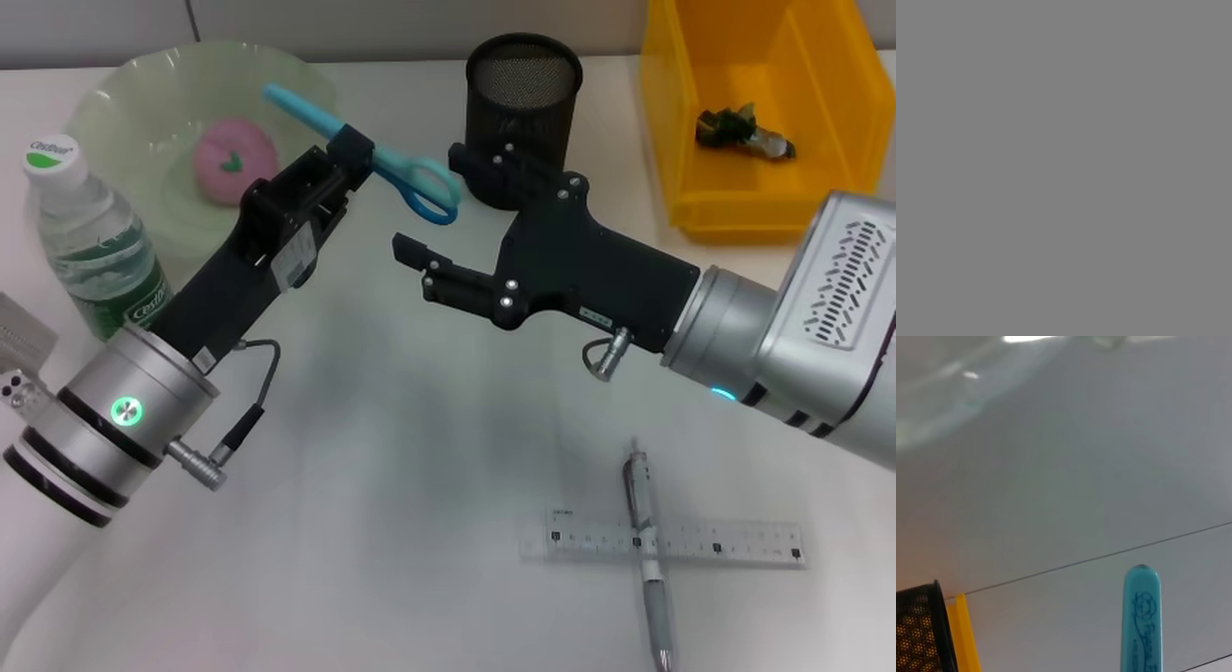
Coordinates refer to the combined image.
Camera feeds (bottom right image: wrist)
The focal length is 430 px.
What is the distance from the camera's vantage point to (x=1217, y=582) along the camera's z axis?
0.73 metres

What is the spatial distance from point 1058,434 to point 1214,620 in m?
0.54

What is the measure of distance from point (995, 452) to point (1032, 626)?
310 millimetres

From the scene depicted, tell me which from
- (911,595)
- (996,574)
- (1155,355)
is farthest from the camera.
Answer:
(996,574)

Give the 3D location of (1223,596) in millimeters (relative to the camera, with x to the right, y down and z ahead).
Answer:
(275, 161, 766)

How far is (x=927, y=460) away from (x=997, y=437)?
74 mm

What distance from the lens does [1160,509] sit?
0.58 metres

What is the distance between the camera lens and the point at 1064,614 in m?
0.65

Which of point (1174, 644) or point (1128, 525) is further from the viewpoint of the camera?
point (1174, 644)

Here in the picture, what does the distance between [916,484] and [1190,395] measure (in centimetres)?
31.1

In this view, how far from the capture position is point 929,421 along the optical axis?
396mm

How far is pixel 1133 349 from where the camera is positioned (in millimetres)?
425

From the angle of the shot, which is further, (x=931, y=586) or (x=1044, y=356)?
(x=1044, y=356)

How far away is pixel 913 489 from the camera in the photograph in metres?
0.43

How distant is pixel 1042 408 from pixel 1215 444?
0.24m

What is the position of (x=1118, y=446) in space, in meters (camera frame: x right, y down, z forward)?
(0.062, -0.066, 0.490)

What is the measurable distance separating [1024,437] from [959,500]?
0.10 meters

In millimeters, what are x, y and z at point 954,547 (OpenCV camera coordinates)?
(-129, 52, 495)

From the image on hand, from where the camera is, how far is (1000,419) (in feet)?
1.38

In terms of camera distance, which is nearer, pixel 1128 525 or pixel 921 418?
pixel 921 418

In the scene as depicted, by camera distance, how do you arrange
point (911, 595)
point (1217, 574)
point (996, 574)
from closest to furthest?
point (911, 595) → point (996, 574) → point (1217, 574)

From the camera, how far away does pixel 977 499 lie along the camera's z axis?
0.47 metres

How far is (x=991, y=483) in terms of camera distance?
0.46 metres
